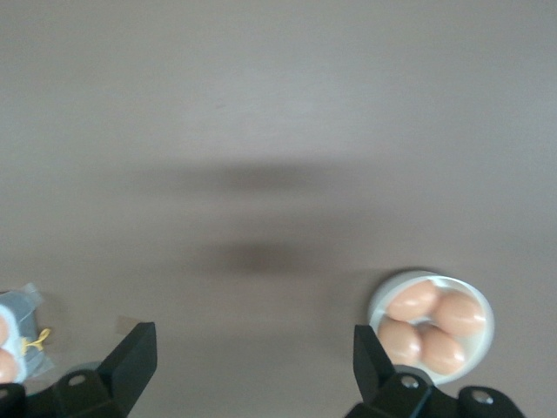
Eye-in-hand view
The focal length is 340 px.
Operator: how far do I still have to push forward to be even with the egg at pixel (414, 302)
A rough figure will do.
Robot: 16 cm
Operator: State whether the egg at pixel (414, 302) appears left or right of the gripper.
Robot: Right
